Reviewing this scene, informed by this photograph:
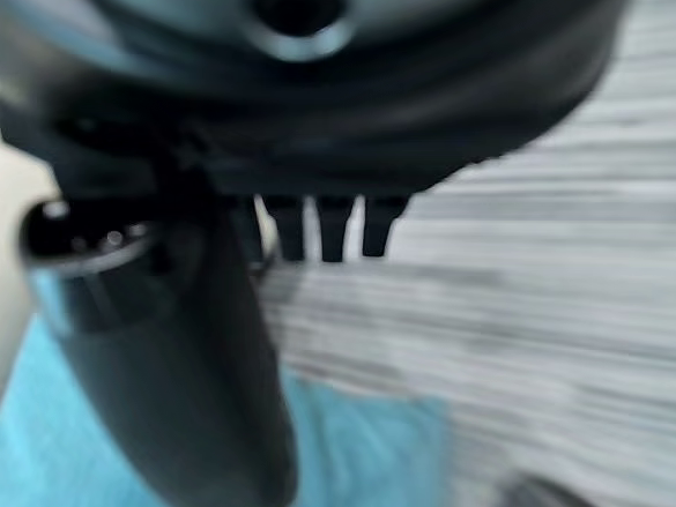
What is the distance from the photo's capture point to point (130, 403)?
0.215 ft

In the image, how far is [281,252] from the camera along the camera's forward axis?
12.5 centimetres

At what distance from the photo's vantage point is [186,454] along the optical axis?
0.074m

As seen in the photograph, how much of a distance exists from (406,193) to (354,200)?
2.8 centimetres

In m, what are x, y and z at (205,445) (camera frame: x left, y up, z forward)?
(0.029, -0.042, 0.075)

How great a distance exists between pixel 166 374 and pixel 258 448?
1.38 inches

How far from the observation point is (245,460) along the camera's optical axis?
0.083 m

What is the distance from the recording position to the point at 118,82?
1.81 inches

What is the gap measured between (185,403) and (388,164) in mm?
61

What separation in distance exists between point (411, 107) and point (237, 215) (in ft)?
0.183

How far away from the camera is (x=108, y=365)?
6.1 centimetres

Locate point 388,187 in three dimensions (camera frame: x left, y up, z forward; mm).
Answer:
(-10, 14, 72)

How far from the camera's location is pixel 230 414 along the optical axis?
2.96 inches

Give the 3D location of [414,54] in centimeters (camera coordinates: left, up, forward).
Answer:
(-1.0, 2.6, 4.8)

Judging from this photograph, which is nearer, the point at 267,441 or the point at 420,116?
the point at 420,116

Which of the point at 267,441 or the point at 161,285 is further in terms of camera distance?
the point at 267,441

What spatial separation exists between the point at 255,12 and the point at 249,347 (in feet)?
0.201

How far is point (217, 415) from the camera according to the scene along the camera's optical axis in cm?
7.3

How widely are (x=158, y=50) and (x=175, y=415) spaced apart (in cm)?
6.4

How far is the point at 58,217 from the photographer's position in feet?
0.200

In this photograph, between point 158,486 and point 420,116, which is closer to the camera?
point 420,116
